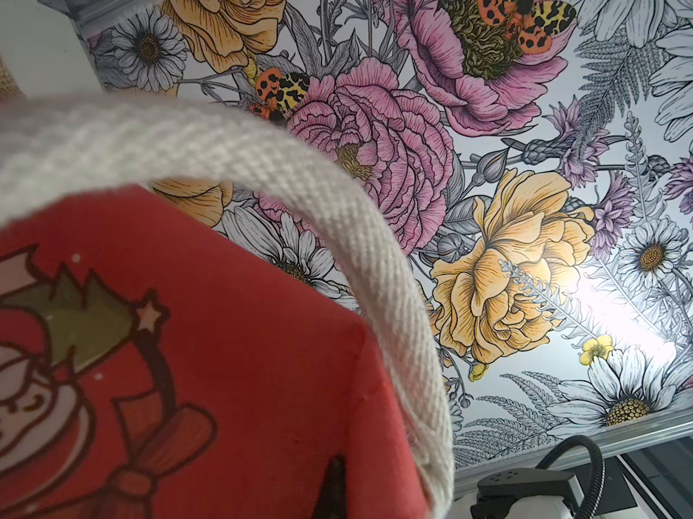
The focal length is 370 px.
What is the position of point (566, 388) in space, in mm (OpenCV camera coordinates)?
(464, 257, 766)

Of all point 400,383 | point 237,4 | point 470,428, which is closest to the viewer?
point 400,383

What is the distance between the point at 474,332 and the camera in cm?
74.1

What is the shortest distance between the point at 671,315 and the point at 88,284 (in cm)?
95.2

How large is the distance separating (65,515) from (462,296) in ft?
2.31

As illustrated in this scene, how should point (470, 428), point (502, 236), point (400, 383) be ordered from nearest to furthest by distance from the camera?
1. point (400, 383)
2. point (502, 236)
3. point (470, 428)

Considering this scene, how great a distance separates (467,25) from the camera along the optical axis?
61.2cm

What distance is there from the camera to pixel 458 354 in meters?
0.76

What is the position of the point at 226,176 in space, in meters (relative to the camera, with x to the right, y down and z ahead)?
(-0.020, -0.013, 0.064)

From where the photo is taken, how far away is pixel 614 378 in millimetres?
757

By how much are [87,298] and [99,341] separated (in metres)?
0.01

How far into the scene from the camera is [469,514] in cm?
38.0

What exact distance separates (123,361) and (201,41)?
667mm

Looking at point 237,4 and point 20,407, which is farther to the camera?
point 237,4

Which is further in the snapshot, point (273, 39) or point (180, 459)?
point (273, 39)

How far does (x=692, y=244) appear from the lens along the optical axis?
0.69 m

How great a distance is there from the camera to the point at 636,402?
2.519 feet

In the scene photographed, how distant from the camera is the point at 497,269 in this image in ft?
2.33

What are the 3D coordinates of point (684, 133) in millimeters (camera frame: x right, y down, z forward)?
(594, -207, 641)

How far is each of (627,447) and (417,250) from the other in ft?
2.01

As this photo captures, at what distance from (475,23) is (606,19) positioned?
0.699 ft

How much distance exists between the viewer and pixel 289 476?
0.305 feet

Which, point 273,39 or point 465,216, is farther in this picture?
point 465,216
